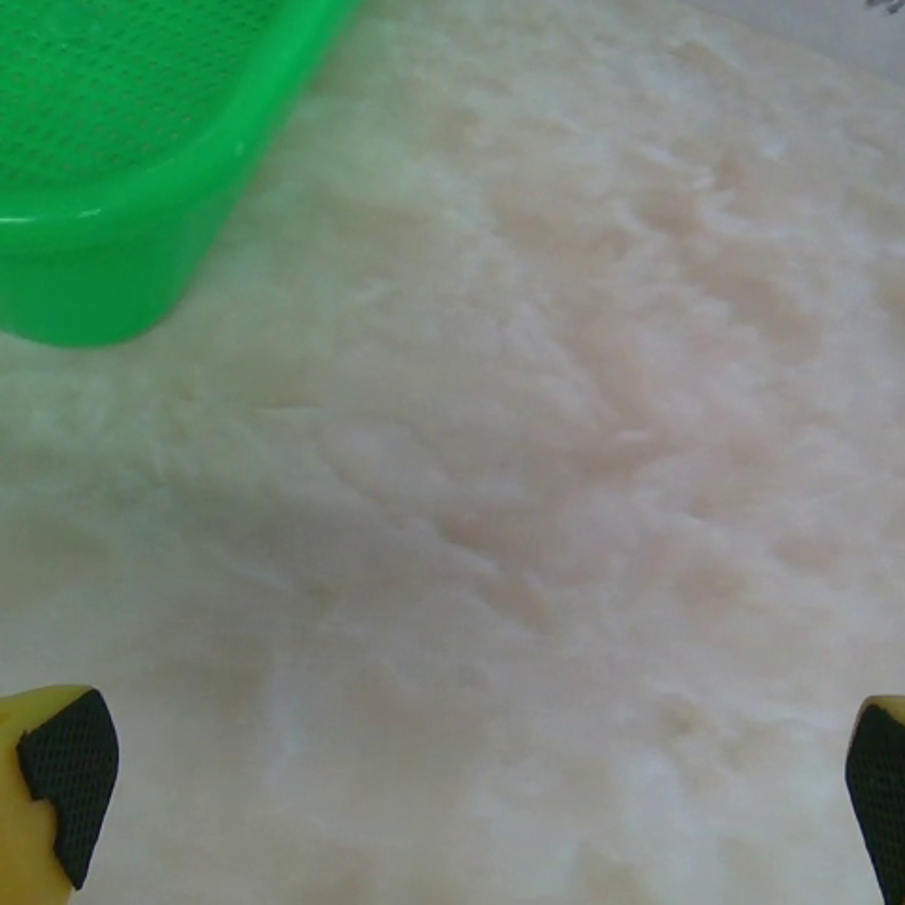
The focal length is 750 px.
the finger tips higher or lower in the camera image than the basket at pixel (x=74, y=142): Lower.
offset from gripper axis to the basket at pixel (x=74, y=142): Left by 6 in and up by 2 in.
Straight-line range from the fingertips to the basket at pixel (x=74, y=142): 12 in.
